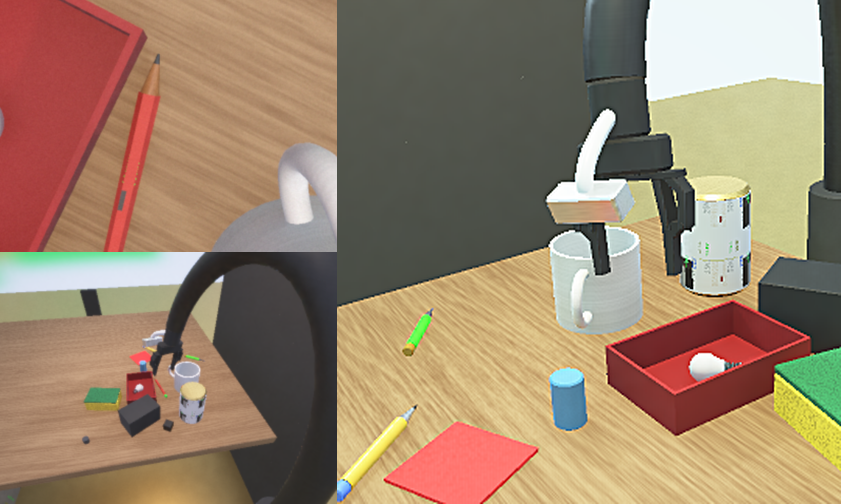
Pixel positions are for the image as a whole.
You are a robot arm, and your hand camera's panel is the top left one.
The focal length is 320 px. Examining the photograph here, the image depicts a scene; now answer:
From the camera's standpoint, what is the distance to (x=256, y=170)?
153 mm

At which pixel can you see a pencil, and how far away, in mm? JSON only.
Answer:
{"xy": [130, 174], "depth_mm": 142}

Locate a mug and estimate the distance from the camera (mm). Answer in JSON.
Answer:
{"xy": [314, 250], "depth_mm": 115}

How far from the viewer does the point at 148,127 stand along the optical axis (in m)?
0.139

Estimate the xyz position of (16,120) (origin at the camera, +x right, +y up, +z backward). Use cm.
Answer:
(-7.1, 0.3, -14.2)

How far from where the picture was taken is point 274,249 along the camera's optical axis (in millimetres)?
123

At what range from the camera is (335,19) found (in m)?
0.142

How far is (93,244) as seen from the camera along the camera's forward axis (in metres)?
0.158

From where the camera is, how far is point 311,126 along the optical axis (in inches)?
5.90

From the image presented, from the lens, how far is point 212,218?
0.515 ft

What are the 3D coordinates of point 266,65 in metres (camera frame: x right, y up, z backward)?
(0.038, 0.024, -0.145)

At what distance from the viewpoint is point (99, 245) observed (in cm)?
15.8
